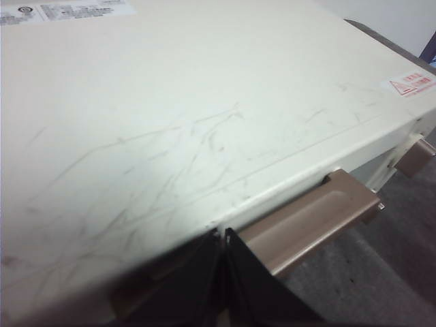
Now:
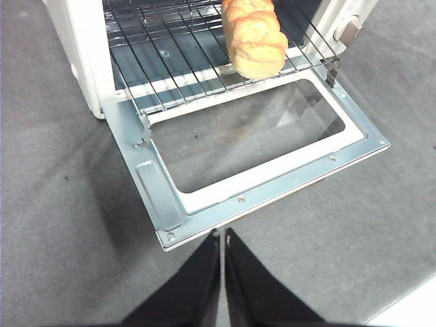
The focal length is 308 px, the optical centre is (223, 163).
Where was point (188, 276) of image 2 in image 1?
on the gripper
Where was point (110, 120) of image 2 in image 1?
out of view
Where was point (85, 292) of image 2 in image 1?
out of view
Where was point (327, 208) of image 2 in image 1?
out of view
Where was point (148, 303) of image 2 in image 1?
on the gripper
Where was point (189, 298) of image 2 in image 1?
on the gripper
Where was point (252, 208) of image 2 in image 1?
out of view
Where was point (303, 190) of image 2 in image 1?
out of view
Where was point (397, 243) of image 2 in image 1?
out of view
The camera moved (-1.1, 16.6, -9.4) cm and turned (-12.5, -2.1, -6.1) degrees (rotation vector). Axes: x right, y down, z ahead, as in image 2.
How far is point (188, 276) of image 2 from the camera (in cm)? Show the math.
In image 1: it moves with the camera, so can't triangulate
Estimated depth: about 8.3 cm
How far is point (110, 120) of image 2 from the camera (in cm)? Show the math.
In image 1: out of view, so can't triangulate
Estimated depth: about 31.1 cm
